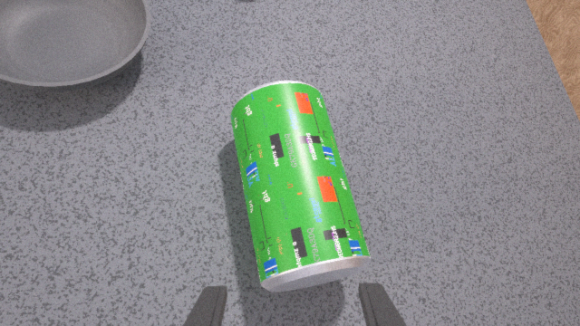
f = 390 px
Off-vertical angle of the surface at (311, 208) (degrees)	80
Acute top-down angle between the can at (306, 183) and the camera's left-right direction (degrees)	77
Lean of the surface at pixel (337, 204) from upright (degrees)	71
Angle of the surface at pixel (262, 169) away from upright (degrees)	40
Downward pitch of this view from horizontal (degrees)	60
